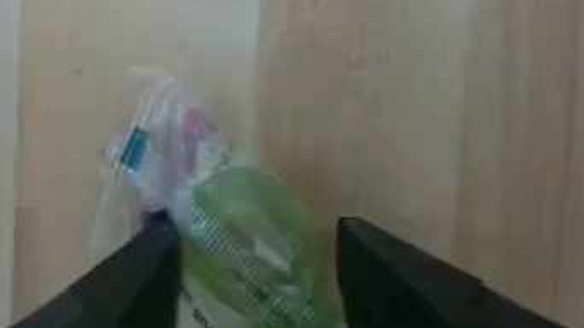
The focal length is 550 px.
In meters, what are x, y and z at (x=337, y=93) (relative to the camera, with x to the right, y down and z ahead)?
(0.009, -0.014, 0.112)

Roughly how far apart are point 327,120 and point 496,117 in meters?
0.035

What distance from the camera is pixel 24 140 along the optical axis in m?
0.100

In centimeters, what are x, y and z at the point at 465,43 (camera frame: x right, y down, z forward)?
(3.4, -2.4, 11.6)

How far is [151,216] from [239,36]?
0.039m

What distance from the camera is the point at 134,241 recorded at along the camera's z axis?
0.089m

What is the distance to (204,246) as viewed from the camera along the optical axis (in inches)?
3.99

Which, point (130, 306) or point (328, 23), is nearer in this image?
point (130, 306)

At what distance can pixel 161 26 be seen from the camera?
0.103 m

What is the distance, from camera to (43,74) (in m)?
0.099

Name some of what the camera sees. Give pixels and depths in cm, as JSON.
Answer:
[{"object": "green sweet", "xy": [248, 255], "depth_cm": 10.3}]

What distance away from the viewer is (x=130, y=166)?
0.104m

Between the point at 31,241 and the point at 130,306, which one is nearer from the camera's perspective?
the point at 130,306

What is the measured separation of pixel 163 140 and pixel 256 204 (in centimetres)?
2.2

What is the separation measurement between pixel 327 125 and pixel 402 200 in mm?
22

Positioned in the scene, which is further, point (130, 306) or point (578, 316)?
point (578, 316)

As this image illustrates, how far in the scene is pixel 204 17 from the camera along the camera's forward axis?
104mm

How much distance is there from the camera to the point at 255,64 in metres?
0.107
